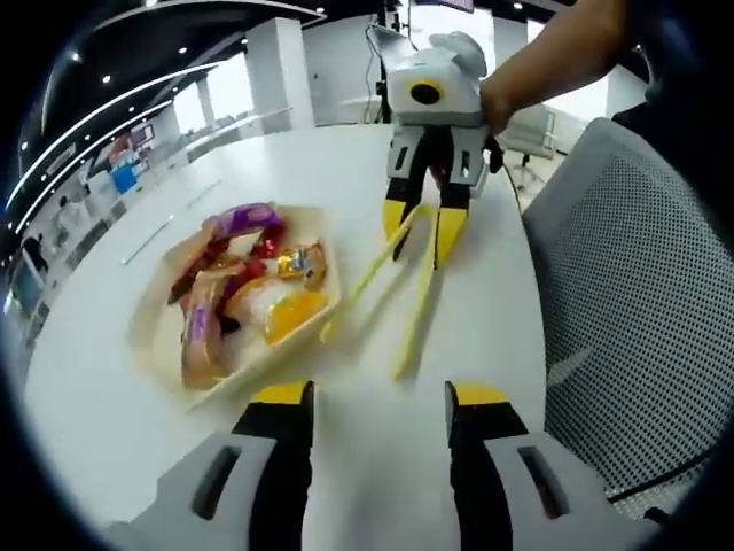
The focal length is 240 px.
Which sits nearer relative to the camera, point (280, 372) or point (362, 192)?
point (280, 372)

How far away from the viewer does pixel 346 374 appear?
134 mm

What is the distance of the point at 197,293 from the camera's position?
0.439ft

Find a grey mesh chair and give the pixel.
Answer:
(621, 264)

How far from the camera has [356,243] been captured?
0.719ft

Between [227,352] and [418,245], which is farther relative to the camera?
[418,245]

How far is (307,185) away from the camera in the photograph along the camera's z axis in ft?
1.08

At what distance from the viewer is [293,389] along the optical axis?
3.82 inches

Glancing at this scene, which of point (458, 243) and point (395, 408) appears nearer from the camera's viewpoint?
point (395, 408)

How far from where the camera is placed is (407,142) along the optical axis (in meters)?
0.19

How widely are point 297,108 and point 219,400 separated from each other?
4.54 metres

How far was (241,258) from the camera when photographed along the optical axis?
7.54 inches

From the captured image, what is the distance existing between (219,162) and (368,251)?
0.71 m

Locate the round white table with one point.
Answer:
[103,424]

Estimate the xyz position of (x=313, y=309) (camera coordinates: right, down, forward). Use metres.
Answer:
(-0.039, 0.019, 0.147)

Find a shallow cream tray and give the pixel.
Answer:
[148, 316]

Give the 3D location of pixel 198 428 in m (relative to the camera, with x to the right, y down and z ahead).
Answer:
(-0.116, 0.097, 0.103)

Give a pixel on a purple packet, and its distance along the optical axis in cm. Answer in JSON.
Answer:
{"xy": [247, 218], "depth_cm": 18.9}

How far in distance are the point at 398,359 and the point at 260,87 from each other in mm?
4775

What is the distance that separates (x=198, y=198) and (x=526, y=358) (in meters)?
0.57

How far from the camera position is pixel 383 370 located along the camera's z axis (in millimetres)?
135
